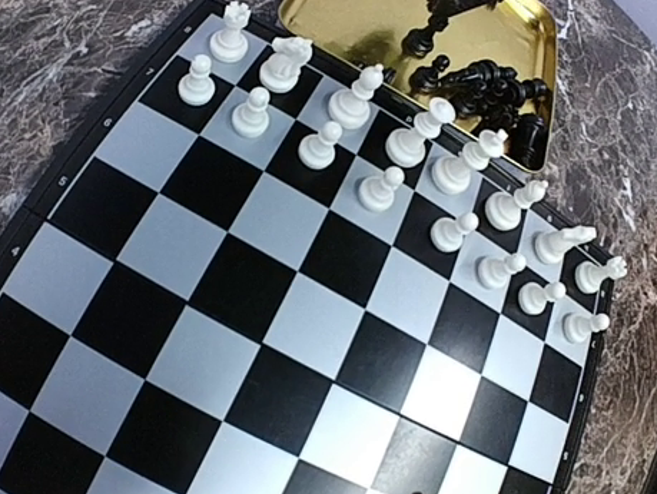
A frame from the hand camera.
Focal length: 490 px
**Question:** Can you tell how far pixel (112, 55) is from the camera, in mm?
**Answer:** around 213 millimetres

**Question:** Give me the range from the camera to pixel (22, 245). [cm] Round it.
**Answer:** around 16 centimetres

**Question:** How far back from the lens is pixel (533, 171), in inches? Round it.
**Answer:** around 10 inches

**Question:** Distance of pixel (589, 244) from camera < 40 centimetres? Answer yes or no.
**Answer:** yes

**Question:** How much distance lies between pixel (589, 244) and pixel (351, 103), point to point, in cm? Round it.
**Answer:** around 16 centimetres

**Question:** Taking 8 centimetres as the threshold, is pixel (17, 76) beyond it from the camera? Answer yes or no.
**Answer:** yes

